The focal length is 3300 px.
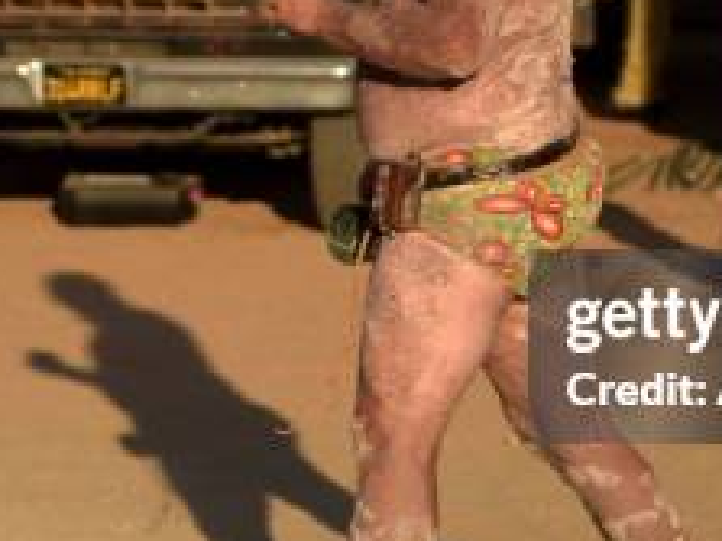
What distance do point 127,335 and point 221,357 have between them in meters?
0.62

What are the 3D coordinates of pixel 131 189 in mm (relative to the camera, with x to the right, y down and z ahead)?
(-964, -339, 13831)

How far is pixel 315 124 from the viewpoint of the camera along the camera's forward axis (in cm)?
1338

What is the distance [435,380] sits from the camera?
5.51 metres

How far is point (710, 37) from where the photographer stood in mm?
25518

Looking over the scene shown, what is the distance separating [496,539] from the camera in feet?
25.3

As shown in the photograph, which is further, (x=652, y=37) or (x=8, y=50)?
(x=652, y=37)

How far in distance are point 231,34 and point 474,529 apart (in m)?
5.55

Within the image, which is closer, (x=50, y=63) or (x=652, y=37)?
(x=50, y=63)

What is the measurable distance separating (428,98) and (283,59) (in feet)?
24.8

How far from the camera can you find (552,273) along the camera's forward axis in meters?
5.69

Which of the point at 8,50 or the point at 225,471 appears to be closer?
the point at 225,471

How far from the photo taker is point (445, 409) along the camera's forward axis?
5563mm

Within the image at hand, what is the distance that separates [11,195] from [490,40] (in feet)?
32.6

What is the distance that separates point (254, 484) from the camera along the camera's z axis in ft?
27.7

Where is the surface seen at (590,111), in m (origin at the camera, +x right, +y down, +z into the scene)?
(1.39, -0.96, 20.00)

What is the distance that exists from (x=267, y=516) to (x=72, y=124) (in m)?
5.78

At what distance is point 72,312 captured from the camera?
1169 centimetres

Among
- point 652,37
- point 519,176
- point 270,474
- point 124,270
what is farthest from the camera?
point 652,37

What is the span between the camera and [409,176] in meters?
5.53

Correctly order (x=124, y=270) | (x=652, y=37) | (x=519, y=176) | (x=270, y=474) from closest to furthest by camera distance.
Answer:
1. (x=519, y=176)
2. (x=270, y=474)
3. (x=124, y=270)
4. (x=652, y=37)

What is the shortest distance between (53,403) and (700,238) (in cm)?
457

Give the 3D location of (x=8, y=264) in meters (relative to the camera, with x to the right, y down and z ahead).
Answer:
(-1.38, -0.03, 12.89)
